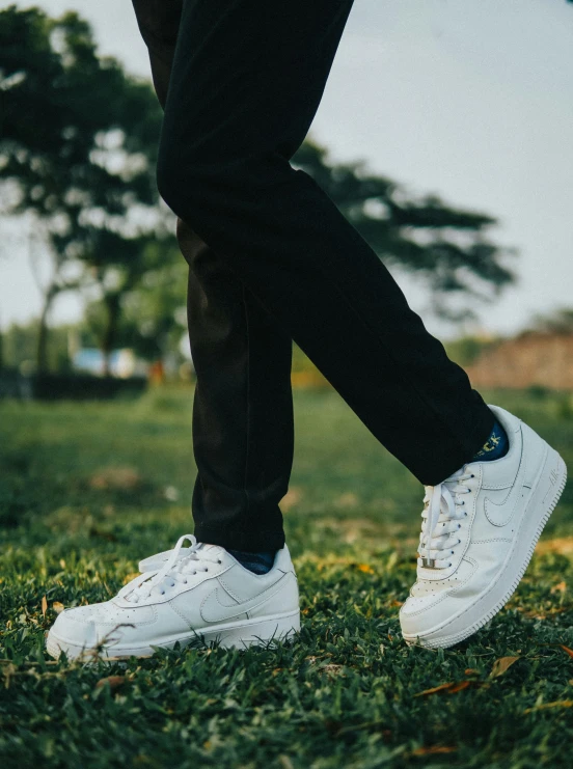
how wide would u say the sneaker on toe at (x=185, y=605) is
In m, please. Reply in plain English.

0.12 meters, roughly.

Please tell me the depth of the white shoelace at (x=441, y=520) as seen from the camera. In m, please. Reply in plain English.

Approximately 1.25 meters.

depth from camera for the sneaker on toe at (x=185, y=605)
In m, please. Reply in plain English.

I'd estimate 1.25 meters.

